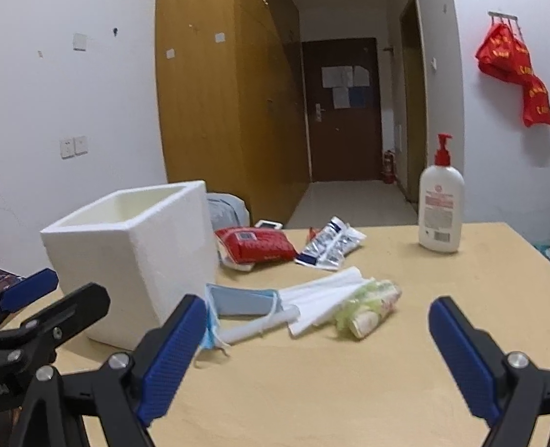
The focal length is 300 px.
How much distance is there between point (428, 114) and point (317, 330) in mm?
2237

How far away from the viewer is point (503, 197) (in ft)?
4.43

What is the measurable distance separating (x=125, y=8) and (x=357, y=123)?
331.6 centimetres

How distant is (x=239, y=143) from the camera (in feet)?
5.78

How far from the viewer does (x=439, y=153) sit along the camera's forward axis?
415mm

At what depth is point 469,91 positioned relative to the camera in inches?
48.28

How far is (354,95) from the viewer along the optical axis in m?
3.75

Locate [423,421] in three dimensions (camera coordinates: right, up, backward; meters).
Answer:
(0.117, -0.170, -0.188)

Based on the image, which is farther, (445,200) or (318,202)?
(318,202)

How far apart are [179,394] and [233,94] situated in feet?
5.55

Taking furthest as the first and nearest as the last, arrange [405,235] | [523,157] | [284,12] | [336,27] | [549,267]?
1. [336,27]
2. [284,12]
3. [523,157]
4. [405,235]
5. [549,267]

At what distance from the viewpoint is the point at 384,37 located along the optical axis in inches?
131.18

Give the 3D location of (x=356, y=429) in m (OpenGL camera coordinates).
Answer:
(0.061, -0.173, -0.199)

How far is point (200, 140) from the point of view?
1.81 meters

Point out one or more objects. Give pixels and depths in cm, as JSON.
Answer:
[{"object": "wooden wardrobe", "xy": [219, 79], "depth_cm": 164.6}, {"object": "green-wrapped small pack", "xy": [370, 308], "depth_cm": 31.2}, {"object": "table", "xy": [316, 404], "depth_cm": 23.4}, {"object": "silver-blue sachet", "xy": [331, 247], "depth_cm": 49.6}, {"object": "red tissue pack", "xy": [258, 247], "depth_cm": 47.8}]

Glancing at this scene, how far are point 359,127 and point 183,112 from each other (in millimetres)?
2817

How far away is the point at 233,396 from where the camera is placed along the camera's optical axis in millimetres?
253

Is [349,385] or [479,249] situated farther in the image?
[479,249]
